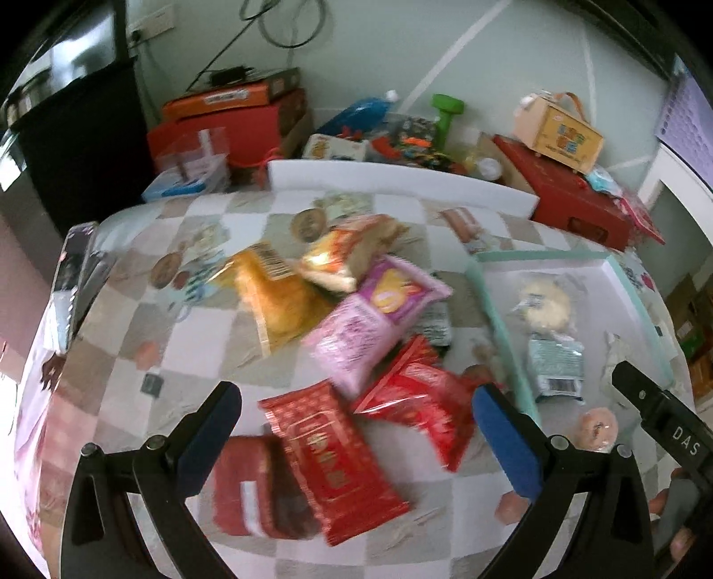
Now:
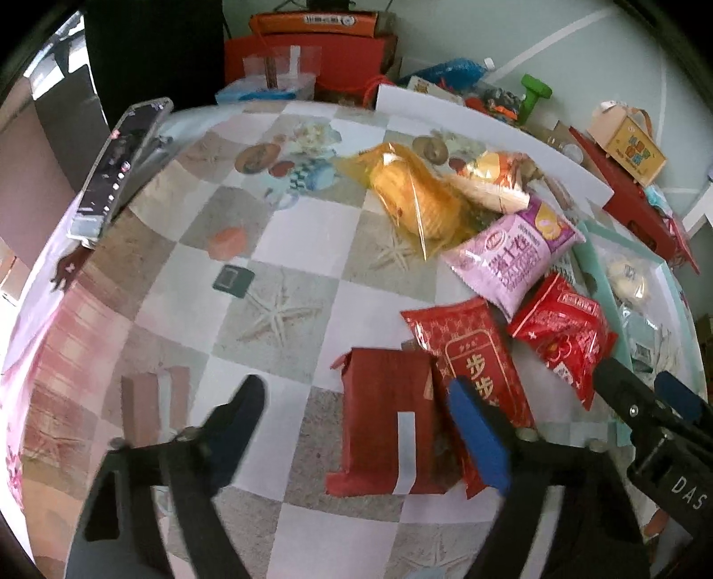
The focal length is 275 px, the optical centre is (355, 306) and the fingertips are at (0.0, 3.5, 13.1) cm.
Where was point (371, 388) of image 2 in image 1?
[223, 466]
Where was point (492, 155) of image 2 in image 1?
[330, 235]
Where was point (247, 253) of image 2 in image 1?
[158, 362]
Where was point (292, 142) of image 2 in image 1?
[190, 249]
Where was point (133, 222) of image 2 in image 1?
[84, 344]
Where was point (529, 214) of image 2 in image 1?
[368, 289]
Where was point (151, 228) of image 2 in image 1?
[97, 346]
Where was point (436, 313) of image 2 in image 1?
[284, 401]
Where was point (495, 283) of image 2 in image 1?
[335, 367]
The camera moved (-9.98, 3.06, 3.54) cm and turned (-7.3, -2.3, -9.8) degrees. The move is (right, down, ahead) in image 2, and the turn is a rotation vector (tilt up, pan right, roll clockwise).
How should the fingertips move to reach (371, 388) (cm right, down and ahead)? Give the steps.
Same point in image 1: (223, 466)
Lens distortion: too large to triangulate
Depth by eye ≈ 11.9 cm
Right of the camera ≈ 0.7 cm
Down from the camera ≈ 3.7 cm
From the fingertips = (right, down, depth) - fingertips = (0.7, 3.7, 11.9) - (0.0, 3.5, 13.1) = (0.7, 0.2, -1.2) cm
Between the fingers? yes
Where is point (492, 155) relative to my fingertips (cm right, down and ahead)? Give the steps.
Same point in image 1: (330, 235)
Lens distortion: too large to triangulate
Depth by eye ≈ 16.0 cm
Right of the camera ≈ 10.0 cm
Down from the camera ≈ -11.1 cm
From the fingertips = (right, down, depth) - fingertips = (10.0, -11.1, 16.0) - (0.0, 3.5, 13.1) = (10.0, -14.6, 2.9) cm
Between the fingers? no
